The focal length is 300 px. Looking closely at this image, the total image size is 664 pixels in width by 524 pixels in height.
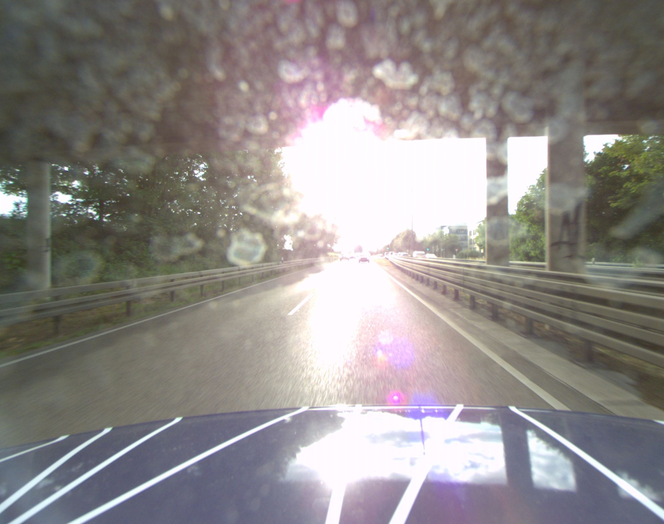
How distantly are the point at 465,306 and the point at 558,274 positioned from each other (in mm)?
3771

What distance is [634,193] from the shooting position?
17.4 meters

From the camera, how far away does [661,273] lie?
1565cm

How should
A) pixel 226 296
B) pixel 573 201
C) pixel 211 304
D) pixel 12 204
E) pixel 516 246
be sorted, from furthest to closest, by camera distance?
pixel 516 246 > pixel 12 204 > pixel 226 296 > pixel 211 304 > pixel 573 201

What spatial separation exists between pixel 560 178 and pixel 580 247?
1225mm

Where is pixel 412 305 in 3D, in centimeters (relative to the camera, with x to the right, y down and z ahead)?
(244, 131, 877)

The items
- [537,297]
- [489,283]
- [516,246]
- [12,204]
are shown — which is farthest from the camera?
[516,246]

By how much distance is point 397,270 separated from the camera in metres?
24.7

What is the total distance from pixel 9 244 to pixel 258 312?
10727mm

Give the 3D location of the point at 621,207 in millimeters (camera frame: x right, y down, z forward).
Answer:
(18891, -3524, 17783)

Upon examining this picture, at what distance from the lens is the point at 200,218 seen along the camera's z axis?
2166 centimetres

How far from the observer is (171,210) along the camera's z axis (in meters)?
19.3

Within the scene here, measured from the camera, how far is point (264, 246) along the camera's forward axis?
33334 millimetres

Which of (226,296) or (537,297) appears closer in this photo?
(537,297)

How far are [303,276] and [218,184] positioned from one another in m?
10.2

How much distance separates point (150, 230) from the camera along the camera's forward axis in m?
16.1

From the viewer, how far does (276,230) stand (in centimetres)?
3701

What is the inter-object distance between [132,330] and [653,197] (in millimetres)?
26492

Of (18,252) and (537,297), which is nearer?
(537,297)

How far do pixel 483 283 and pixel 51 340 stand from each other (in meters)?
9.31

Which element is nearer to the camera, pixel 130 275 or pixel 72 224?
pixel 130 275

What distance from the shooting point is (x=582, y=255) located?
4.70 m

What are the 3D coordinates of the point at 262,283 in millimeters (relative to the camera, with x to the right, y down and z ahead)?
(-3768, 1202, 17265)
